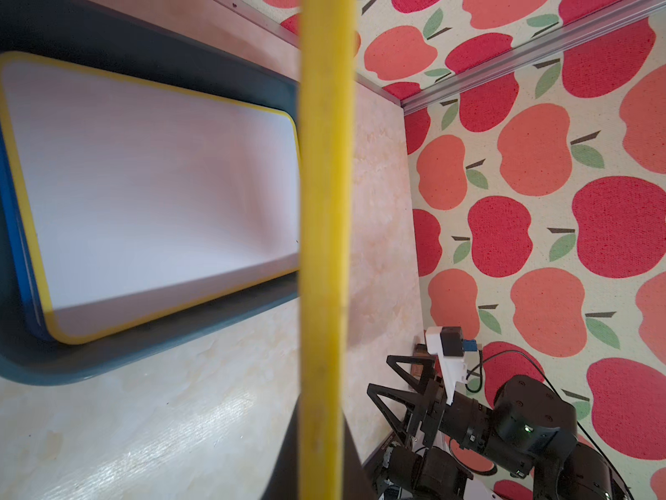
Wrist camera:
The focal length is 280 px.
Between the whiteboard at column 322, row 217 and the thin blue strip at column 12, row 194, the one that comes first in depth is the whiteboard.
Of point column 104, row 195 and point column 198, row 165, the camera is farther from point column 198, row 165.
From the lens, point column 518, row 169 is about 26.3 inches away.
